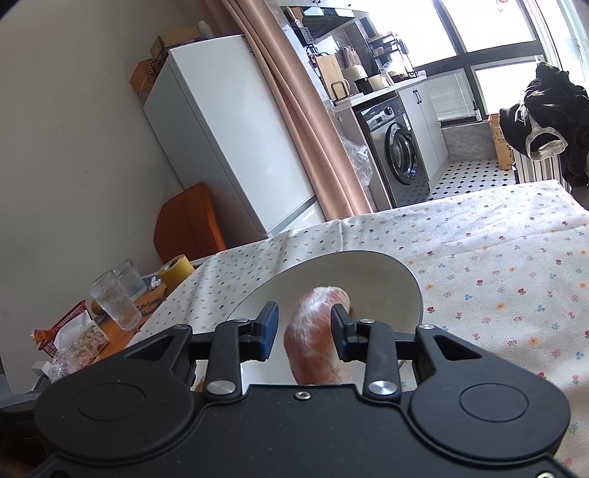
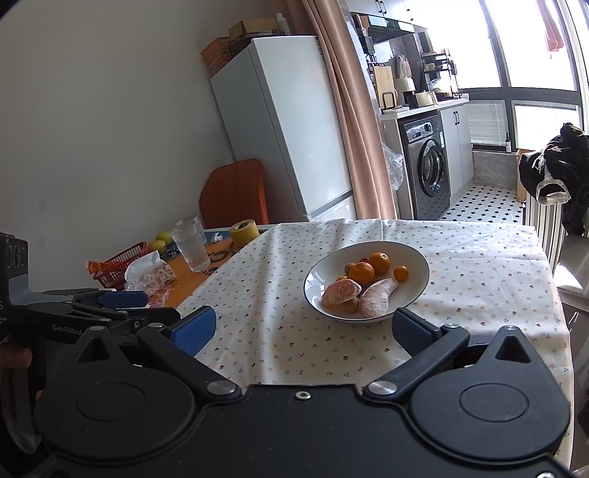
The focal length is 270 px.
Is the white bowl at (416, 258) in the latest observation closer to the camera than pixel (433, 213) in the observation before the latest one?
No
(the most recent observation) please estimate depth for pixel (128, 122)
110.3 cm
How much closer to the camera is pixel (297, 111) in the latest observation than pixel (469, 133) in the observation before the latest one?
88.8 cm
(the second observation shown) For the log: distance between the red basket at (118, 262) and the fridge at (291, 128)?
86.1 cm
